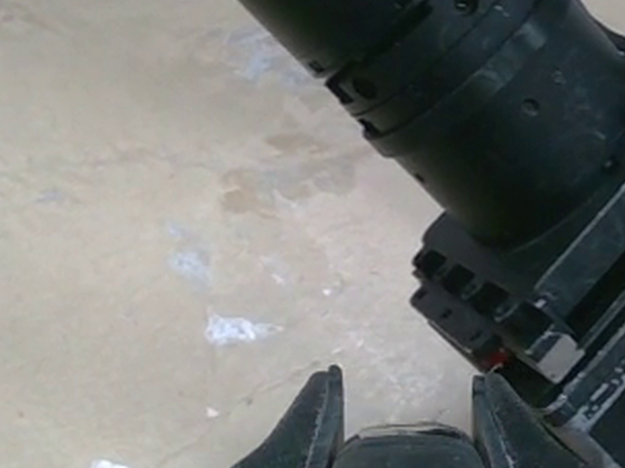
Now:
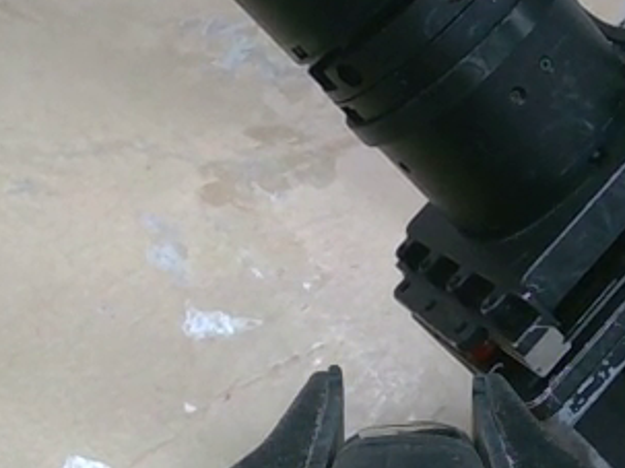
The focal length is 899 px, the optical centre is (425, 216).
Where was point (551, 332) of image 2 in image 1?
[565, 340]
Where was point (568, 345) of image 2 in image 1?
[581, 352]
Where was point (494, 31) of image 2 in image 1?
[506, 44]
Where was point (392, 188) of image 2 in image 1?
[411, 196]
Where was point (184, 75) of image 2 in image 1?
[206, 84]
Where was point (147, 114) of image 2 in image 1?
[170, 123]
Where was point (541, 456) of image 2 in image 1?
on the gripper
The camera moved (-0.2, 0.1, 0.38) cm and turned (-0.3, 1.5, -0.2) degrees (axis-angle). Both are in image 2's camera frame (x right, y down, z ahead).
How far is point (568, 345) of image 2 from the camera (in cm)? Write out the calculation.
In image 1: (581, 352)
Lens distortion: small
With the camera's turn undone = (581, 352) rotated by (0.3, -1.5, 0.2) degrees = (556, 347)
Disparity in x = 556 - 568 = -12 px
Pixels from centre = 556 - 425 = 131 px
Depth = (focal length * move right - pixels from centre * move ahead) / disparity = (899 * (-0.2) - 131 * 0.38) / (-12) = (-179.8 - 49.78) / (-12) = -229.58 / (-12) = 19.1 cm
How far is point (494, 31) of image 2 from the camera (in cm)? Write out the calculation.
In image 1: (506, 44)
Lens distortion: small
With the camera's turn undone = (506, 44) rotated by (0.3, -1.5, 0.2) degrees = (483, 40)
Disparity in x = 483 - 494 = -11 px
Pixels from centre = 483 - 425 = 58 px
Depth = (focal length * move right - pixels from centre * move ahead) / disparity = (899 * (-0.2) - 58 * 0.38) / (-11) = (-179.8 - 22.04) / (-11) = -201.84 / (-11) = 18.3 cm
